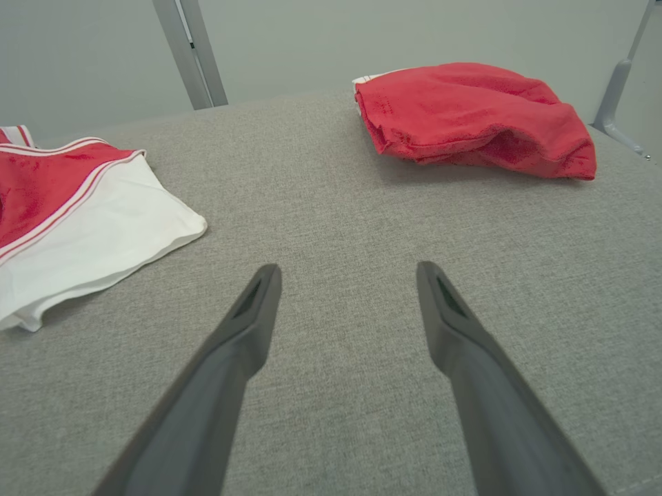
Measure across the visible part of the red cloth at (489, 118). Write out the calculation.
Real size: about 16.3 cm
Edge pixels: (358, 103), (586, 129)
Size in pixels = sqrt((586 - 358)^2 + (129 - 103)^2) = 229 px
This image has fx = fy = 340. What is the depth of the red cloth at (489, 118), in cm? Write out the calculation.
Distance from the camera = focal length * real size / size in pixels = 340 * 16.3 / 229 = 24.2 cm
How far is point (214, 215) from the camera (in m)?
0.240
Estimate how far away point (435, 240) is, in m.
0.209
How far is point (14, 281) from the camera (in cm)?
18.9
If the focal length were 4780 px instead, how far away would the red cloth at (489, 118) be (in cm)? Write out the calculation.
Distance from the camera = focal length * real size / size in pixels = 4780 * 16.3 / 229 = 340.2 cm
